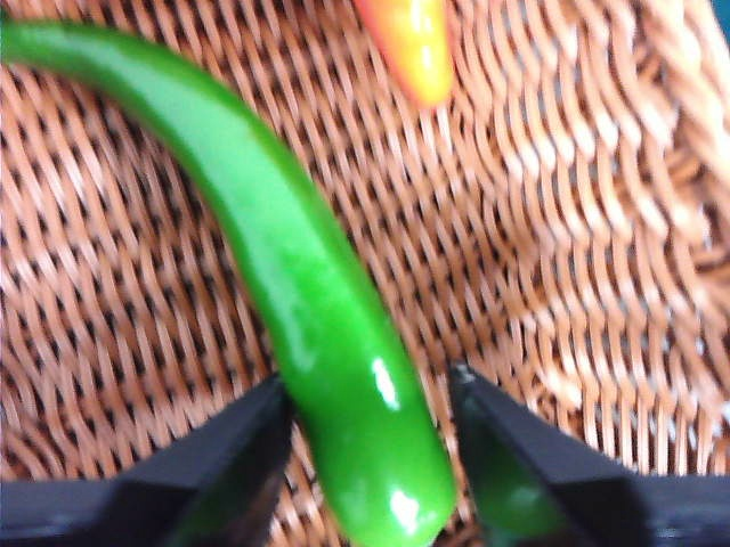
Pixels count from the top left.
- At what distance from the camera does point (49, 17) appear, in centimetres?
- Approx. 14.2 centimetres
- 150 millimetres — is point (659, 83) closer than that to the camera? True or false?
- True
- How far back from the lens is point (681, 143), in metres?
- Approx. 0.121 metres
